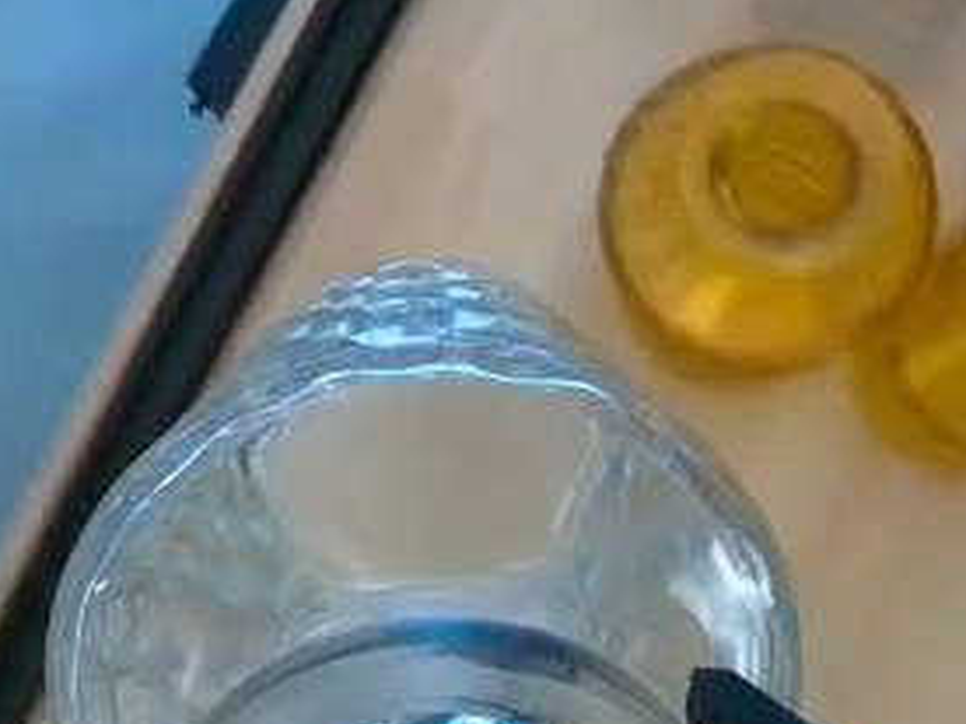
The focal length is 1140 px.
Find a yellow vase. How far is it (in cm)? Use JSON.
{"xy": [764, 183], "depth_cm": 22.2}
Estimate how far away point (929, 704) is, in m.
0.308
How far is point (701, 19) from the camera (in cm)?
35.8
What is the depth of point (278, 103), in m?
0.363
